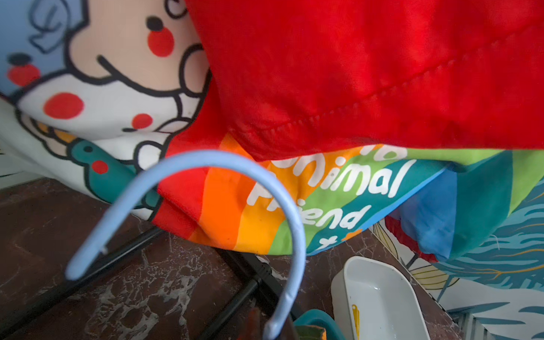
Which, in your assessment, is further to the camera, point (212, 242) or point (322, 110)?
point (212, 242)

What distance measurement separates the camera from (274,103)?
100mm

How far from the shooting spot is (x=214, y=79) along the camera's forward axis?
0.115 metres

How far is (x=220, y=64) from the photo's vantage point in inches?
3.83

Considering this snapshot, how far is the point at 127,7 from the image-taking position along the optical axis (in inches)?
3.32

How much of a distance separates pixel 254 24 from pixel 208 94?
4.7 centimetres

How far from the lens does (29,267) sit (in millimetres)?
318

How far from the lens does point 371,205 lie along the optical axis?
200 millimetres

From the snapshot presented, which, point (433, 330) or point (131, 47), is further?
point (433, 330)

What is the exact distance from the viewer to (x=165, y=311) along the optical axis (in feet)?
1.153

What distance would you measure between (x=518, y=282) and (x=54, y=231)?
0.866 meters

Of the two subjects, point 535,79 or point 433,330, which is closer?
point 535,79

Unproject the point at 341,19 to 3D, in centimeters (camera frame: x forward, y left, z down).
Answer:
(7.5, -2.0, -4.1)

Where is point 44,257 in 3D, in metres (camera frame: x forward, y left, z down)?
(0.330, 0.308, 0.111)

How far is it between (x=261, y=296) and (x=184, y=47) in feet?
1.267

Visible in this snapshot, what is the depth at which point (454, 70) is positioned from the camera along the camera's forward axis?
7.3 cm

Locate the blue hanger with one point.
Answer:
(221, 157)

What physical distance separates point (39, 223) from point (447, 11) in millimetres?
487
